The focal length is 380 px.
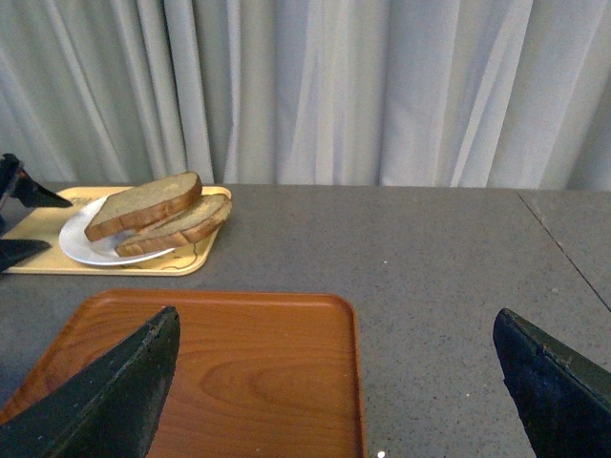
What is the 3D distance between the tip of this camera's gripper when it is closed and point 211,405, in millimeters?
281

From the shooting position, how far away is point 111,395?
0.07m

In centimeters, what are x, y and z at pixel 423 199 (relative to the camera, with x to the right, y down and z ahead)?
(20.1, -5.8, 64.9)

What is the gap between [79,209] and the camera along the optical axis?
63.3cm

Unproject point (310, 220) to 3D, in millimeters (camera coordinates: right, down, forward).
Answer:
(8, -20, 597)

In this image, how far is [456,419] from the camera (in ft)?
1.06

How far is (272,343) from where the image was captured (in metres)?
0.39

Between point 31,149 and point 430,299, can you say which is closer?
point 430,299

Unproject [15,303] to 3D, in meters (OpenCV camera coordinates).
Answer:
(-0.344, 0.084, 0.447)

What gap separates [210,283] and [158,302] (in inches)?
2.51

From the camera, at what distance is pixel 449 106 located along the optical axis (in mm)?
578

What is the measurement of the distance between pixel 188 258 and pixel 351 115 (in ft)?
1.13

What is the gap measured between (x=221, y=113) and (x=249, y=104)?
5.1cm

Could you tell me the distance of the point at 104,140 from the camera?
67.7 cm

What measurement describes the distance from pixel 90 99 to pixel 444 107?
1.892 feet

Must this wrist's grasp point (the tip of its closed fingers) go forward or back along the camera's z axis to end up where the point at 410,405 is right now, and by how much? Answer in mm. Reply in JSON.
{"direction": "forward", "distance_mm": 233}

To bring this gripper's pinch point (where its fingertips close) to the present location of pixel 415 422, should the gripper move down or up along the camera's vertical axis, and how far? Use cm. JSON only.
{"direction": "down", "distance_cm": 13.8}

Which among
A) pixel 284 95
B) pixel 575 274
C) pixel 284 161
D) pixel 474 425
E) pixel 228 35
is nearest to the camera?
pixel 474 425

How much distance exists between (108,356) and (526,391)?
3.62 inches

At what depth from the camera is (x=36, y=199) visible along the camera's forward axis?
527mm

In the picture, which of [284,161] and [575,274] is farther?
[284,161]

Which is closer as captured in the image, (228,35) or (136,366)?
(136,366)

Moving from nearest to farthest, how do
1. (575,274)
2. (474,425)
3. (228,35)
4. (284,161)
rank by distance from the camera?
1. (474,425)
2. (575,274)
3. (228,35)
4. (284,161)

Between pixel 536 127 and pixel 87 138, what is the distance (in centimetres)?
76.5

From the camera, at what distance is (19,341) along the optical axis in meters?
0.40

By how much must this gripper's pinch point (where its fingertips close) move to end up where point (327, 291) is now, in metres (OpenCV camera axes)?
(0.019, 0.047, 0.358)

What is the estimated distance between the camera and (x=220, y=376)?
1.173 feet
